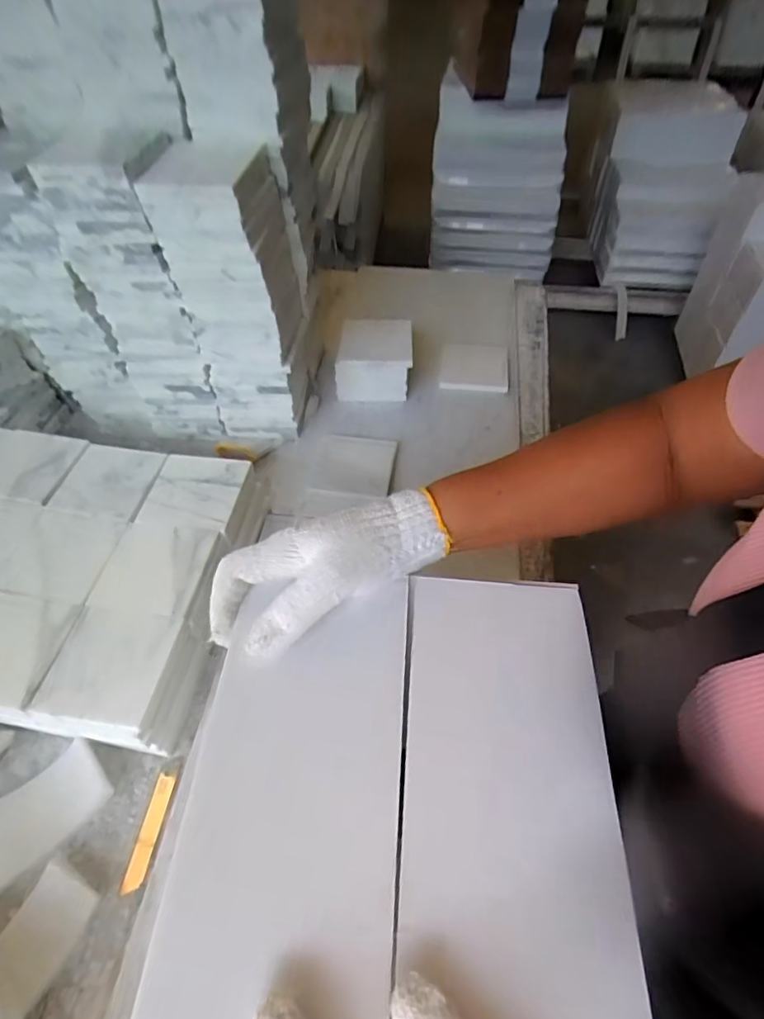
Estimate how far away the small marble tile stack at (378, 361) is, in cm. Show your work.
Opposite edges: (372, 319), (372, 403)
Actual span: about 12.0 cm
Span in pixels = 403 - 319 = 84 px
Focal length: about 540 px
Distance from the camera = focal length * actual span / span in pixels = 540 * 12.0 / 84 = 77.1 cm
